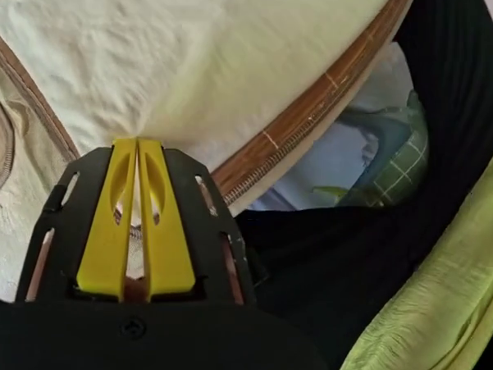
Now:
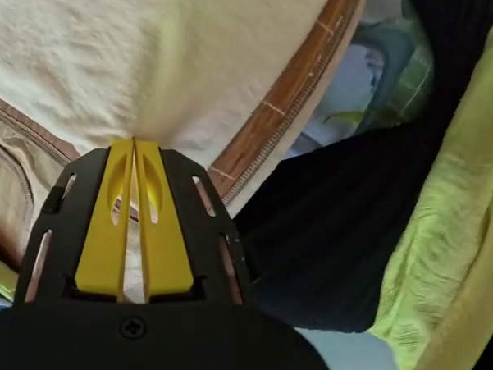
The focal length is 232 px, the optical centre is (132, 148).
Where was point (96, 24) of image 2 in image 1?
[137, 21]
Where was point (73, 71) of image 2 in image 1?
[101, 55]
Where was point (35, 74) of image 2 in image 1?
[65, 47]
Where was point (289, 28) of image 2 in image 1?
[301, 70]
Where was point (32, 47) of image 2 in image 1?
[72, 25]
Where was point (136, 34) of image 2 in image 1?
[170, 38]
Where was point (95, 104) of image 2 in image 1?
[111, 89]
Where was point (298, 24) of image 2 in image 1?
[310, 69]
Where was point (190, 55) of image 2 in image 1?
[211, 69]
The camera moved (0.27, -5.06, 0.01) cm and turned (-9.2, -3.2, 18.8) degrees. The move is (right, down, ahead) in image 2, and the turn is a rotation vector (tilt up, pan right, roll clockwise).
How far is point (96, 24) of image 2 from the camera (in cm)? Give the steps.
In image 1: (137, 21)
Lens distortion: too large to triangulate
Estimated depth ≈ 21.9 cm
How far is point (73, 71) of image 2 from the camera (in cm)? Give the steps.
In image 1: (101, 55)
Lens distortion: small
Without the rotation = (101, 55) rotated by (9.2, 3.2, -18.8) degrees = (76, 25)
Shift in y = 25 − 71 = -46 px
Pixels from centre = 25 − 148 = -123 px
Depth = (focal length × move down − pixels from centre × move ahead) ÷ shift = (232 × (-5.06) − (-123) × 0.01) ÷ (-46) = (-1173.92 − (-1.23)) ÷ (-46) = -1172.69 ÷ (-46) = 25.5 cm
